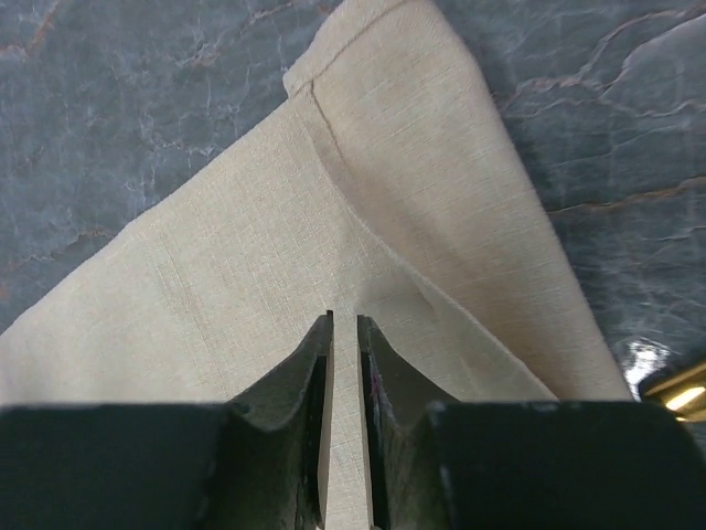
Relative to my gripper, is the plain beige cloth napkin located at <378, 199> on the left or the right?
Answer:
right
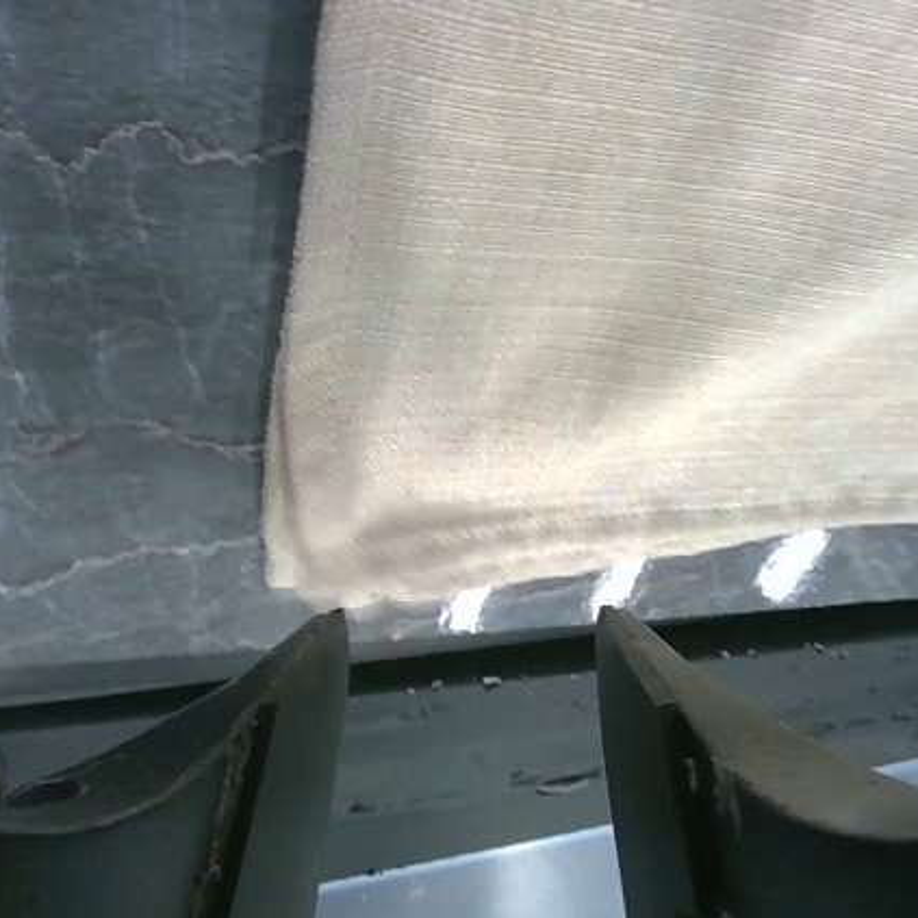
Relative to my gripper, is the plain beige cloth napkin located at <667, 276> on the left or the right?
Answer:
right
